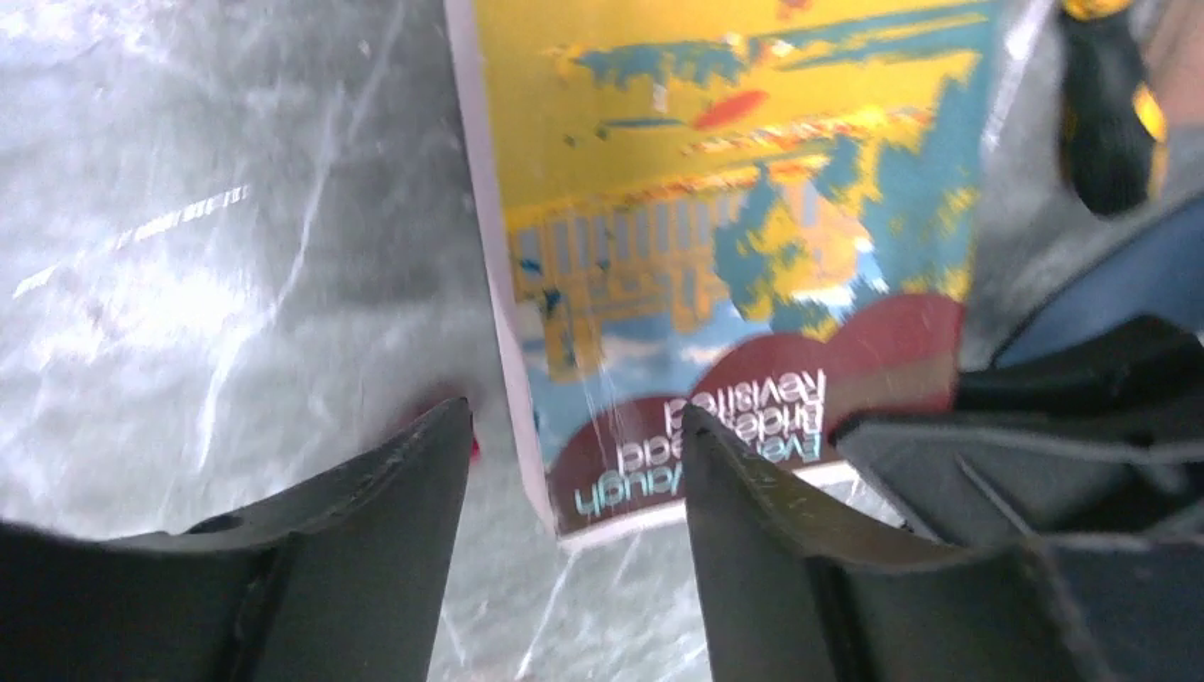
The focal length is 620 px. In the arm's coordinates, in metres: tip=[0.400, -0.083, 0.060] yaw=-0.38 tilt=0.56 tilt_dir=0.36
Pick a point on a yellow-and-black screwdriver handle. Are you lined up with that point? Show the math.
Yellow-and-black screwdriver handle: pixel (1113, 121)
Where the gripper would land: (565, 403)
Gap right in the image ≈ 0.222 m
Gap up in the image ≈ 0.052 m
Image right, in the arm's axes = (cos(yaw), sin(yaw)) = (cos(-0.38), sin(-0.38)) = (0.929, -0.371)
Image up, in the arm's axes = (-sin(yaw), cos(yaw)) = (0.371, 0.929)
Move = gap right × image right + gap up × image up = 0.222 × (0.929, -0.371) + 0.052 × (0.371, 0.929) = (0.226, -0.034) m
New position = tip + move = (0.400, -0.083) + (0.226, -0.034) = (0.626, -0.117) m
Length of the move = √(0.226² + (-0.034)²) = 0.229 m
Lined up (within 0.02 m)? 0.229 ≥ 0.02, so no
